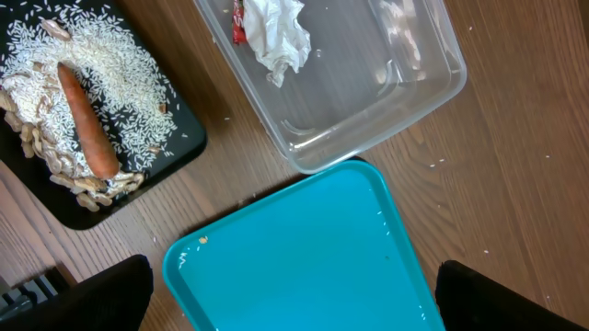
How far is the carrot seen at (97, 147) from the end of the gripper fingers, in m?
0.305 meters
For alignment with the black tray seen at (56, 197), what lateral step should the arm take, in m?
left: 0.269 meters
How much more must the gripper move forward for its fingers to be level with the black tray, in m?
0.212 meters
